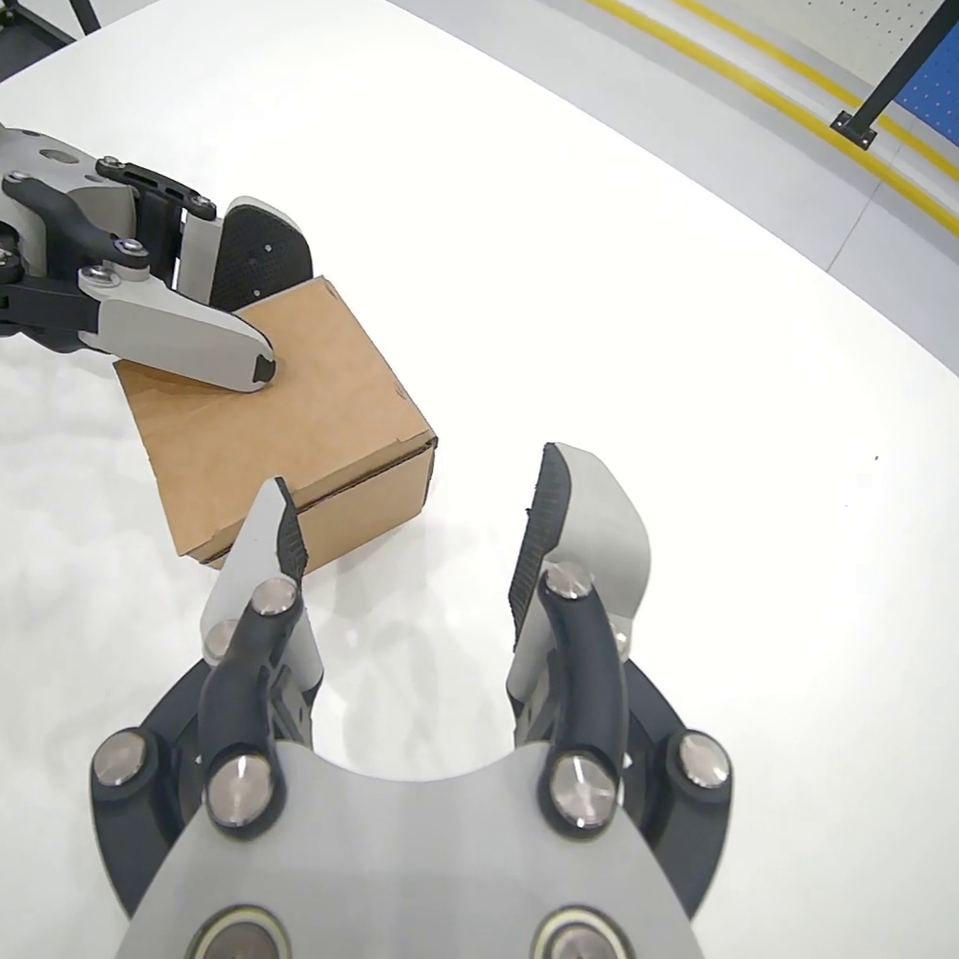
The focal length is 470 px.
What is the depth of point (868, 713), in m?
0.209
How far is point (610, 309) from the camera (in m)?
0.277
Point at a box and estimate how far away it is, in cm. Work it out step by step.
Location: (334, 424)
Endpoints: (158, 490), (401, 385)
Span in the image = sqrt((401 - 158)**2 + (490 - 385)**2) = 265 px
Physical span ~ 8.2 cm
Depth = focal length * physical span / span in the image = 470 * 8.2 / 265 = 14.5 cm
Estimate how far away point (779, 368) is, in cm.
26.9
